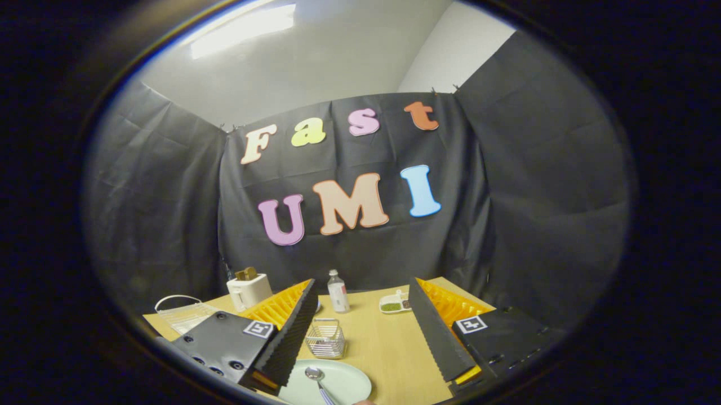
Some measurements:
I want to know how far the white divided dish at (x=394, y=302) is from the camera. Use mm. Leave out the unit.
571

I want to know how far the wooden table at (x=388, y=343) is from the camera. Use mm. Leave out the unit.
334

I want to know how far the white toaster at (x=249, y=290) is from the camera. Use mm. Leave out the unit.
531

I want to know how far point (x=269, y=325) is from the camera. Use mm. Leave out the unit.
63

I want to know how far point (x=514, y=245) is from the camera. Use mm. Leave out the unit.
657

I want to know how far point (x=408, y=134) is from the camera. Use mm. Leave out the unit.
1014

